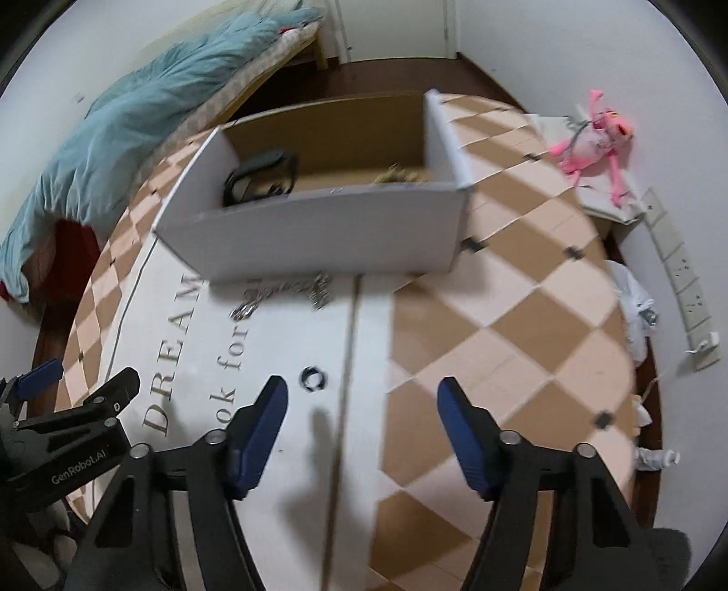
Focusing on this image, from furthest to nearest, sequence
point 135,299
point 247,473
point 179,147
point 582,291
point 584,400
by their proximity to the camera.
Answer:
point 179,147
point 135,299
point 582,291
point 584,400
point 247,473

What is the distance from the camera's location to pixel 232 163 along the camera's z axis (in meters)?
0.206

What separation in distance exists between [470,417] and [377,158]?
0.215 meters

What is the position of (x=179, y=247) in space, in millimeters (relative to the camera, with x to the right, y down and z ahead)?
(-117, -40, 151)

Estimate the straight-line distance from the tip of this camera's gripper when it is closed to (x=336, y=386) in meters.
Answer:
0.027

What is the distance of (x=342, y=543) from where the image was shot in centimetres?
11.1

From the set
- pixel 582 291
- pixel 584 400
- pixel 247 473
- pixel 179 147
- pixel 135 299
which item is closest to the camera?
pixel 247 473

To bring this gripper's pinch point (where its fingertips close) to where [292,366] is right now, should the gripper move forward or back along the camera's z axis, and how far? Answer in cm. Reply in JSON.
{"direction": "forward", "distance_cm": 3.0}

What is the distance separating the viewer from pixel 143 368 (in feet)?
0.566

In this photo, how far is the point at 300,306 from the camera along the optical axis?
6.91 inches

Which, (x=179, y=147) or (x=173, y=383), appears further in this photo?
(x=179, y=147)

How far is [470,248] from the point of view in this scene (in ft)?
0.579

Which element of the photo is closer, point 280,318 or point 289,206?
point 289,206

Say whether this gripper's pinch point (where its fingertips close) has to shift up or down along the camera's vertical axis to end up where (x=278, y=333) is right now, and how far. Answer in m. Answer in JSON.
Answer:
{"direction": "up", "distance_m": 0.021}

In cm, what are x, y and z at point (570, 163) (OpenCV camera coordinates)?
(56.1, -39.2, 51.9)

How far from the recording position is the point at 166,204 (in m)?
0.140

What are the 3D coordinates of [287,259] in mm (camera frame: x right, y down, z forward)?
(-45, -30, 166)

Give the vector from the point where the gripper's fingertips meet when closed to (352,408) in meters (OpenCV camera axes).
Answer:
(-0.006, 0.017, 0.015)

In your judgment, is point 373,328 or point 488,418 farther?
point 373,328

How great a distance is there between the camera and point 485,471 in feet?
0.204

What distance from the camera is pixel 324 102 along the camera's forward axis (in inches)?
6.73

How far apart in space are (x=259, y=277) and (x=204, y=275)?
0.148ft

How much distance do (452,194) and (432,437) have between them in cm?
11.9

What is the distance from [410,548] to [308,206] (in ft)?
0.595

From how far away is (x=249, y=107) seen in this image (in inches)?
54.72

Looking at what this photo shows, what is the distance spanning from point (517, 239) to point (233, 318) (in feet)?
0.679

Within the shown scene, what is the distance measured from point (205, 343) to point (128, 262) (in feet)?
0.605
